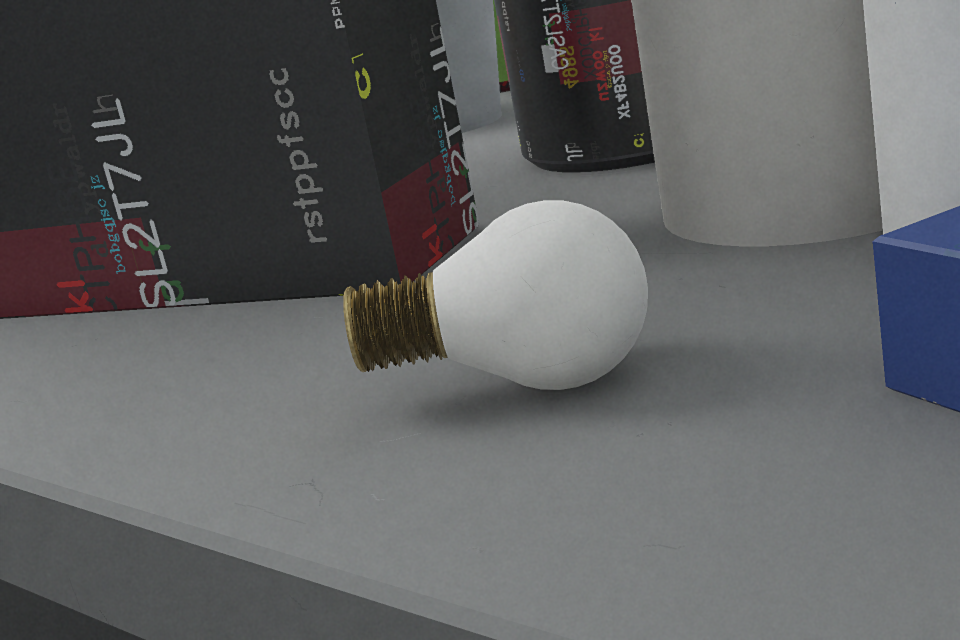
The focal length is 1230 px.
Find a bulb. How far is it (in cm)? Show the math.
Position in the image: (514, 301)
Opposite edges: (344, 295), (647, 295)
Span in pixels = 647 - 344 = 303 px
True span: about 5.5 cm
Distance from the camera = focal length * true span / span in pixels = 1230 * 5.5 / 303 = 22.3 cm
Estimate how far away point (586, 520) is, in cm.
18.2
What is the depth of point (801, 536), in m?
0.167
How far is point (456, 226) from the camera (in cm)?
34.4
